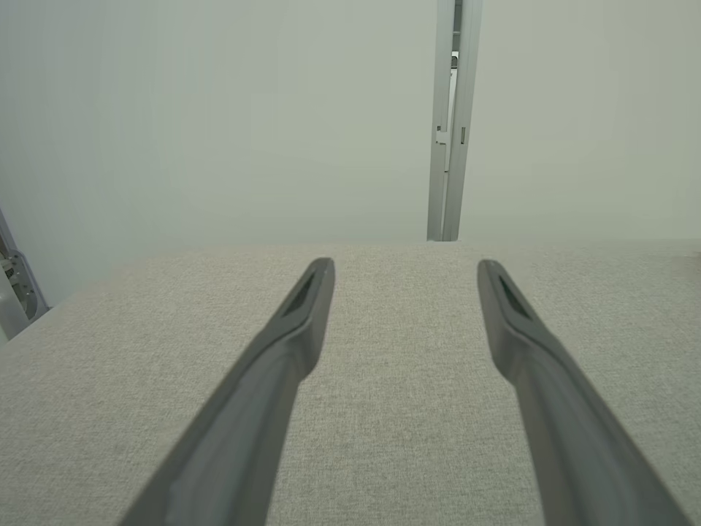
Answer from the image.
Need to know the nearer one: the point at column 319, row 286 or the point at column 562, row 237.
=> point at column 319, row 286
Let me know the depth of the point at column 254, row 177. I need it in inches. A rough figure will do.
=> 32
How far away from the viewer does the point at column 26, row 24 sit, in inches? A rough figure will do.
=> 27
